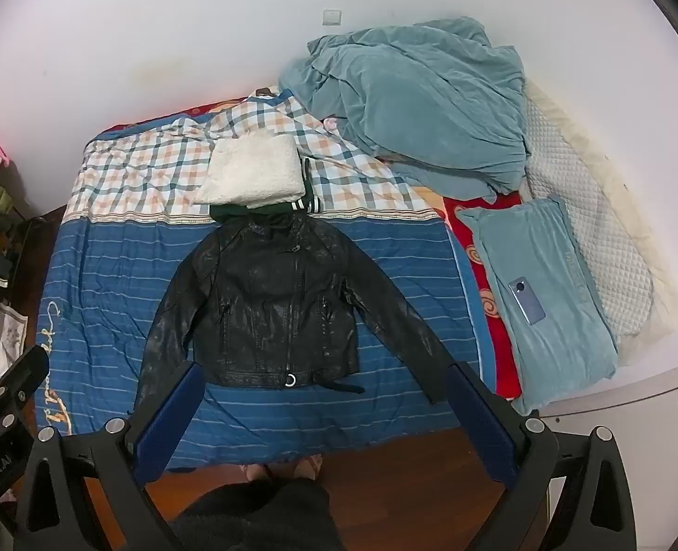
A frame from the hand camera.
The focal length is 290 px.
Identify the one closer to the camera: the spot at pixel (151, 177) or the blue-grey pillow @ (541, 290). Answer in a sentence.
That would be the blue-grey pillow @ (541, 290).

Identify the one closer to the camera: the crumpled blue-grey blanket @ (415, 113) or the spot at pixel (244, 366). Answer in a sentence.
That would be the spot at pixel (244, 366).

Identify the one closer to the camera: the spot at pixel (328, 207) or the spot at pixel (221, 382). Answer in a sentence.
That would be the spot at pixel (221, 382).

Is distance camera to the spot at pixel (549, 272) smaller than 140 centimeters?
yes

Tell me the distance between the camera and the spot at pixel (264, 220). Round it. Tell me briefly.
Approximately 78 centimeters.

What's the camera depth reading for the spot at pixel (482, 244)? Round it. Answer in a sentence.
It's 85 centimeters away.

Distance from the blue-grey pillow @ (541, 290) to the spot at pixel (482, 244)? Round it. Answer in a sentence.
It's about 25 centimeters.

